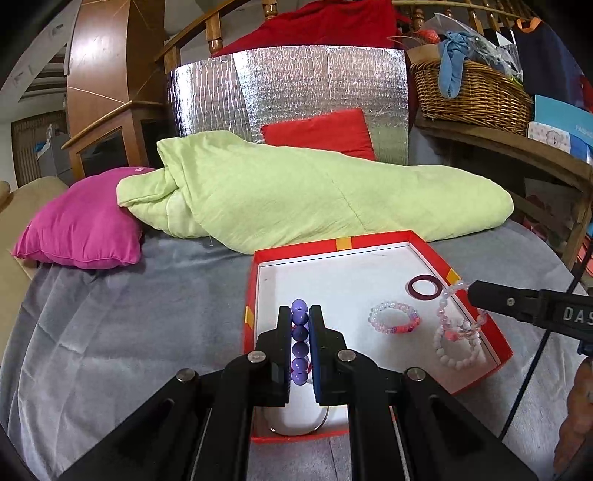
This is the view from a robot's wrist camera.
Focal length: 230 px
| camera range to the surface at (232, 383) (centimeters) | 6.5 |
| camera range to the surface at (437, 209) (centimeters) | 35.5 |
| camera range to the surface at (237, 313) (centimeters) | 28.4 |
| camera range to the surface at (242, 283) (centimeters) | 33.7 |
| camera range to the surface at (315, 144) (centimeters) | 78.4 |
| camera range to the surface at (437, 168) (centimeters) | 46.1 |
